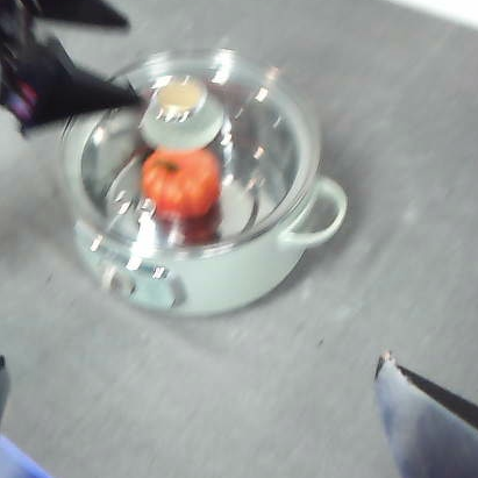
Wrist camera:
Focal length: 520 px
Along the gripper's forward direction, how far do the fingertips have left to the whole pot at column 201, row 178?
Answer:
15.1 in.
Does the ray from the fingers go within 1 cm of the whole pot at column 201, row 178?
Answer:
No.
